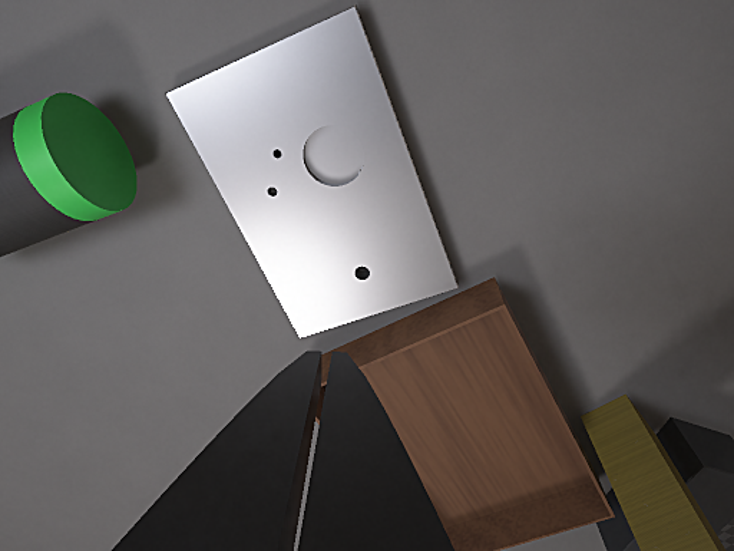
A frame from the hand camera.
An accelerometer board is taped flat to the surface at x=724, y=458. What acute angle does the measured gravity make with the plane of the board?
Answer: Approximately 0 deg.
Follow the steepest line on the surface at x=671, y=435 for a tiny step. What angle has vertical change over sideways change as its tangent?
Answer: Approximately 90 deg.
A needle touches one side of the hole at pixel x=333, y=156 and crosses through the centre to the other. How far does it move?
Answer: Approximately 0.031 m.
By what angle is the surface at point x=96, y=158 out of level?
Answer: Approximately 90 deg.
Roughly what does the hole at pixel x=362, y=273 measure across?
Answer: Approximately 0.009 m.
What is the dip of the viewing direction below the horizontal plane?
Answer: Approximately 62 deg.
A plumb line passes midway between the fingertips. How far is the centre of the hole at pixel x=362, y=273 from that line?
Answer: Approximately 0.045 m.
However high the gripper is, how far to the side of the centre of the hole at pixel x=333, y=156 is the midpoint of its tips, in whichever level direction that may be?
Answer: Approximately 0.024 m.
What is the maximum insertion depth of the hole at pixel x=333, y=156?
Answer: Approximately 0.004 m.
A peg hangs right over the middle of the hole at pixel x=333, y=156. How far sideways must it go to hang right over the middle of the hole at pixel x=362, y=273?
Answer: Approximately 0.067 m.
